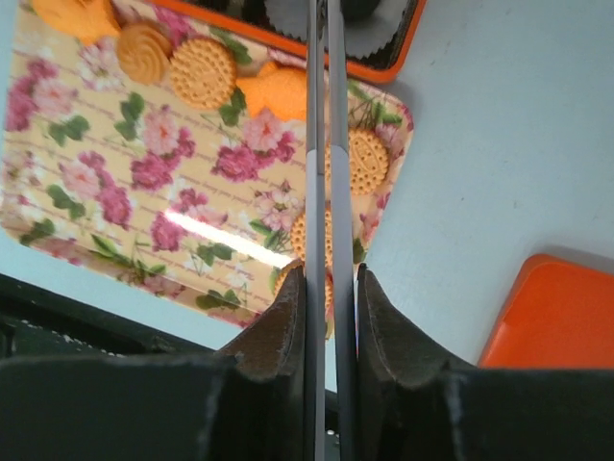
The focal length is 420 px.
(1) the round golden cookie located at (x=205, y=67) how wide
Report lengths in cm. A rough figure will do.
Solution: 5 centimetres
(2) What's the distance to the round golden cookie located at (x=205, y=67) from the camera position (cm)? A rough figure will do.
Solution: 29 centimetres
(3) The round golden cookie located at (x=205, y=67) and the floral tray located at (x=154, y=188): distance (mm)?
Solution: 104 millimetres
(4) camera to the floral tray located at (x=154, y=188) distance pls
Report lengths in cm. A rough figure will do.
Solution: 33 centimetres
